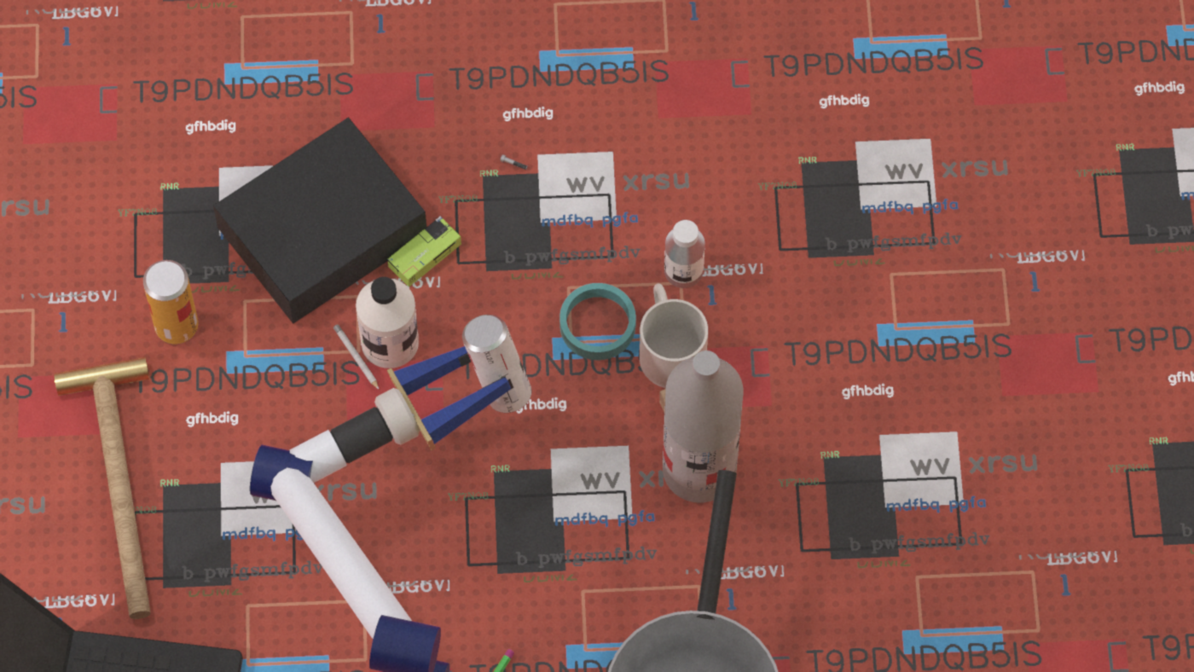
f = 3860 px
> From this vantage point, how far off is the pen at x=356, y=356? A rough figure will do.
approx. 15 feet
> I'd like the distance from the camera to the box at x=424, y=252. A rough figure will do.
approx. 15 feet
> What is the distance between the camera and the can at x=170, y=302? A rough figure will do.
approx. 15 feet
